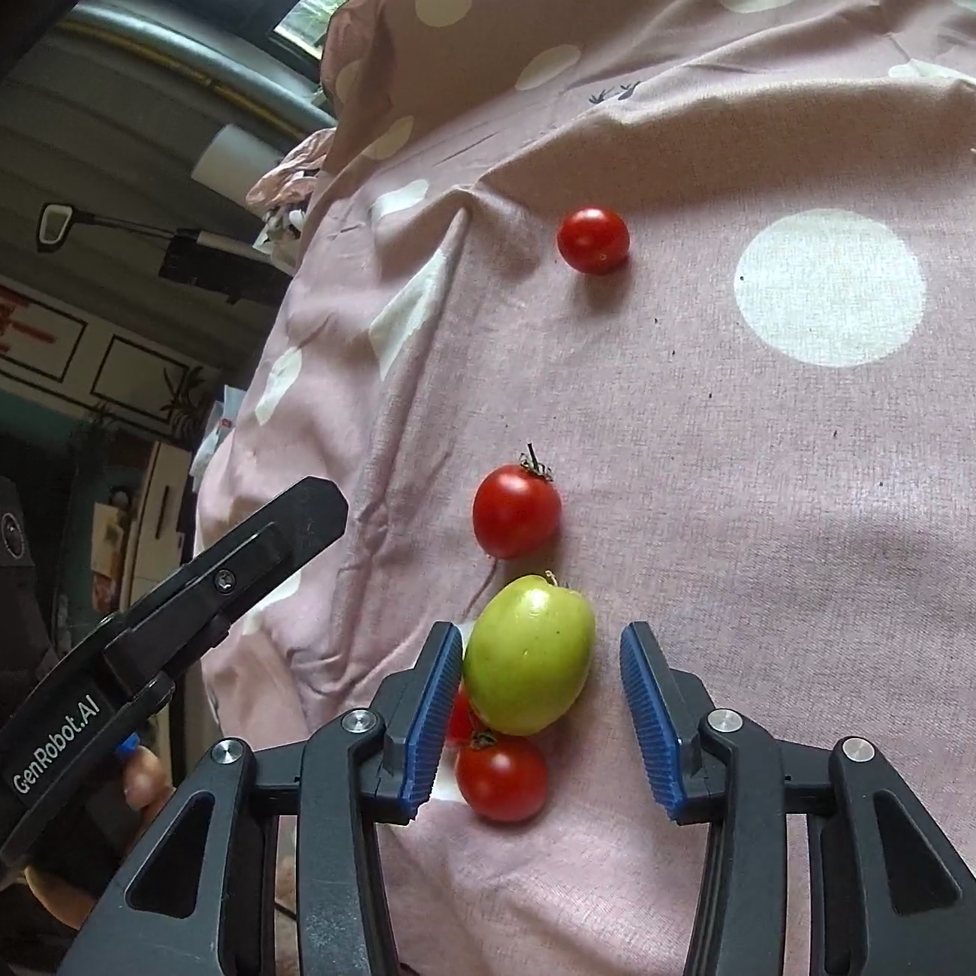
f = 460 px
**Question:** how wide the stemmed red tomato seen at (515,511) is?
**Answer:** 3.0 centimeters.

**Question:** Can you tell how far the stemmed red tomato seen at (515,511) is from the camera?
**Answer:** 13.8 centimeters.

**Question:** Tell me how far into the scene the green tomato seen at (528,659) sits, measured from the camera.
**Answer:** 11.3 centimeters.

